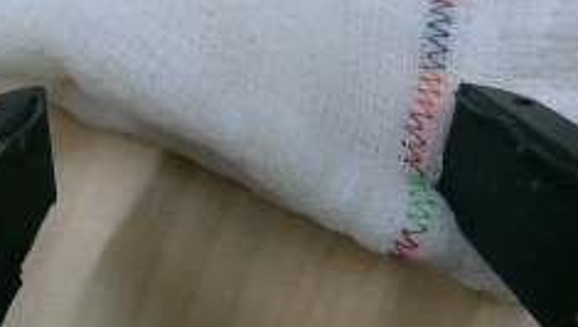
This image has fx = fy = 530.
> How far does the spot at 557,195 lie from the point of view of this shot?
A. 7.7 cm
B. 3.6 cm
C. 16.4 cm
A. 7.7 cm
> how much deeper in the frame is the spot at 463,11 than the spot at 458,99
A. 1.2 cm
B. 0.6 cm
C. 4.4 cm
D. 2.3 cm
D. 2.3 cm
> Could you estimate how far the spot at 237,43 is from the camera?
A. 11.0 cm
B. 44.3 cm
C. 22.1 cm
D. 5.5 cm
A. 11.0 cm
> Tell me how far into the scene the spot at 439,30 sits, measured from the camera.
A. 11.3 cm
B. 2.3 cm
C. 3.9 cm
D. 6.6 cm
A. 11.3 cm
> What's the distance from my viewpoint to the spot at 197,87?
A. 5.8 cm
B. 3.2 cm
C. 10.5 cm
C. 10.5 cm
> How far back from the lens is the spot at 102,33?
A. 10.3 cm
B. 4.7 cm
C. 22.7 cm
A. 10.3 cm
